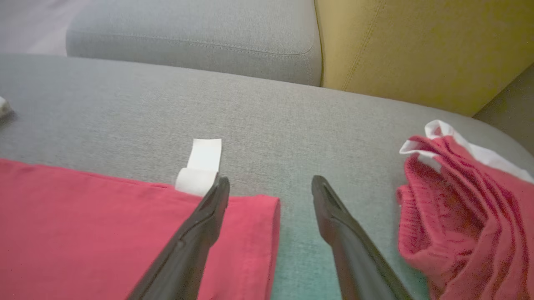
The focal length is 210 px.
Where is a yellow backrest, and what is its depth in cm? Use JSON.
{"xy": [434, 53], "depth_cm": 30.5}
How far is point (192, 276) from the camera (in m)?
0.067
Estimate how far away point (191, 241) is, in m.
0.072
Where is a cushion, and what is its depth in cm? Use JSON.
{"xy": [251, 38], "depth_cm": 40.3}
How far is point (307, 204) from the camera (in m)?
0.162
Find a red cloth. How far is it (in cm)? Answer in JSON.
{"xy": [89, 224], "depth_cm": 13.5}
